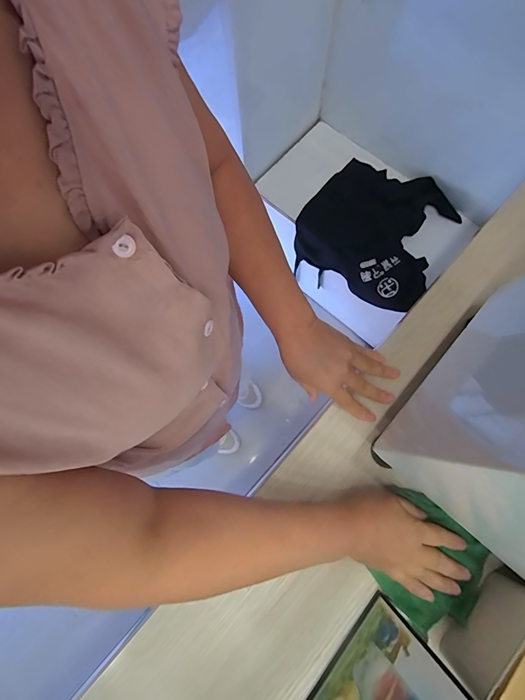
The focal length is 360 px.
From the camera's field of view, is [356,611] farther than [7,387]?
Yes

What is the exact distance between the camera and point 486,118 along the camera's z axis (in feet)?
2.570

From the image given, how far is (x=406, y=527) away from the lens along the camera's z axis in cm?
37.3

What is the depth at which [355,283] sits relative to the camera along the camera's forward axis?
100.0cm

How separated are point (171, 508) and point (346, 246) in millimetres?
878

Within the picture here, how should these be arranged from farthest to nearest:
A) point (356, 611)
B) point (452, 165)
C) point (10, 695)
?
point (10, 695) > point (452, 165) > point (356, 611)

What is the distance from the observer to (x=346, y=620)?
402 mm

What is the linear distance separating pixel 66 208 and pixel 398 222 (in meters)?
0.983

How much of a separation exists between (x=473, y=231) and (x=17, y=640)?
6.134 feet

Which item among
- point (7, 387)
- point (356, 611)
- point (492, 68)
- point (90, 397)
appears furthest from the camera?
point (492, 68)

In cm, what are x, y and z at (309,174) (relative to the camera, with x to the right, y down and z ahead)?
(14.2, -52.6, 106.9)

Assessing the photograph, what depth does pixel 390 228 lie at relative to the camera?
994 millimetres

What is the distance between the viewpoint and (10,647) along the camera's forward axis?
113.8 centimetres

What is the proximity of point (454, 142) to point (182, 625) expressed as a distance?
3.581 feet

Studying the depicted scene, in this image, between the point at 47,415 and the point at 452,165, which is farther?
the point at 452,165

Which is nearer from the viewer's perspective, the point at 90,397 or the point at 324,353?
the point at 90,397

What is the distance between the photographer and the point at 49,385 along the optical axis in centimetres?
18.5

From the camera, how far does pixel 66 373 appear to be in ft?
0.621

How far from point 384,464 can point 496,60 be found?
807 mm

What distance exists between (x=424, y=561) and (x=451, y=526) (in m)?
0.054

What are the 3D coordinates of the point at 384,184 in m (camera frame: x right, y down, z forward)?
(0.345, -0.469, 1.010)

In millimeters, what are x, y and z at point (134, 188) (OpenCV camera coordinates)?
(-75, -94, 207)

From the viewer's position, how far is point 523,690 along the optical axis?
309 mm
